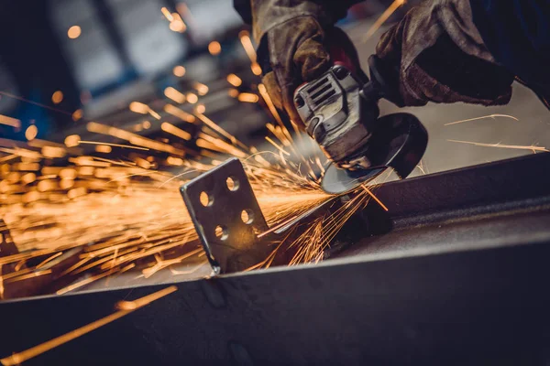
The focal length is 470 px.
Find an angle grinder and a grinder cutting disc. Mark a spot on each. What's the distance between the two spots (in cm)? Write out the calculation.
Angle grinder: pixel (357, 122), depth ≈ 49.5 cm
Grinder cutting disc: pixel (383, 153), depth ≈ 52.1 cm
Difference in the image plane ≈ 4.6 cm
Depth difference = 52.1 - 49.5 = 2.6 cm
Distance = √(difference in the image plane² + depth difference²) = √(4.6² + 2.6²) = 5.3 cm
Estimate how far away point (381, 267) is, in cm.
27.1
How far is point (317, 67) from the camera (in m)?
0.542
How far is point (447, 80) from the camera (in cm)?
45.3
